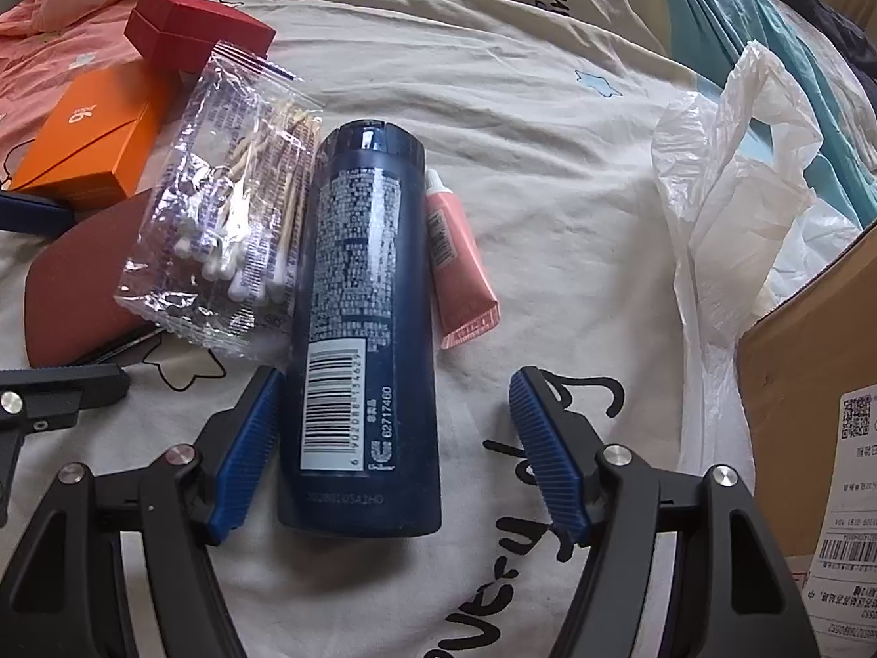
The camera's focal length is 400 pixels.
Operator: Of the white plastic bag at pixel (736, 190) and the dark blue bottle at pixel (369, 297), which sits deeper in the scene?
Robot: Farther: the white plastic bag
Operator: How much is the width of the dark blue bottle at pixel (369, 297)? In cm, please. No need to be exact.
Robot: I'd put it at 4 centimeters.
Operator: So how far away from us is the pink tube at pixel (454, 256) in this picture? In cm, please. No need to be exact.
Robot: About 13 centimeters from the camera.
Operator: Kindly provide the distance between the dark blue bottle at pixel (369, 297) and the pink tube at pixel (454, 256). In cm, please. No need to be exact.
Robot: I get 4 centimeters.
